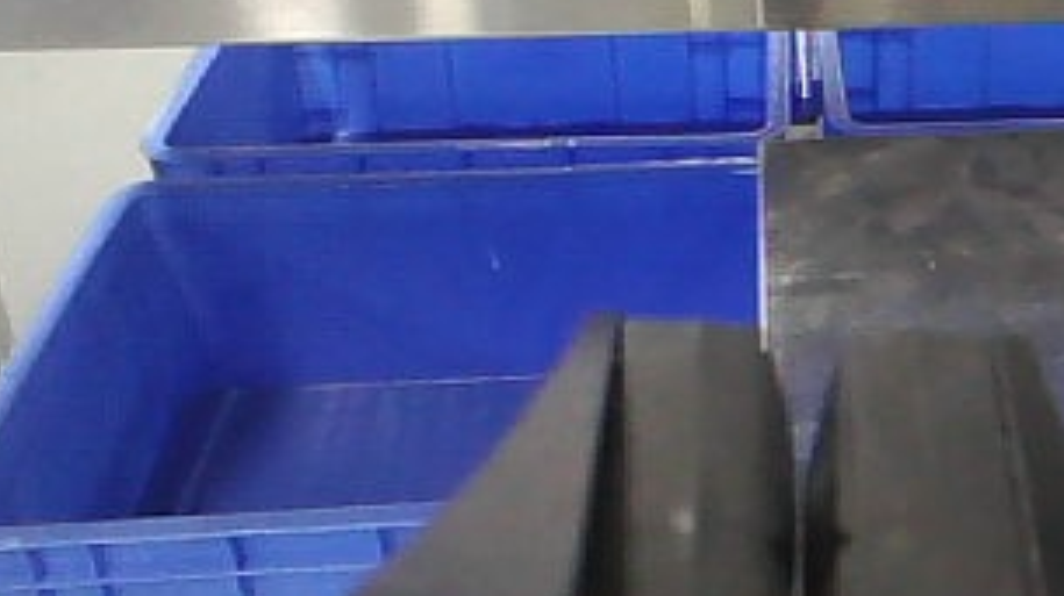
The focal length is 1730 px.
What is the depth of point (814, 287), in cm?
55.6
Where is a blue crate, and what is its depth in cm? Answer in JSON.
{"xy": [451, 106], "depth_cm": 143.4}
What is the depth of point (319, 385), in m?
1.19
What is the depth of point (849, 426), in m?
0.10
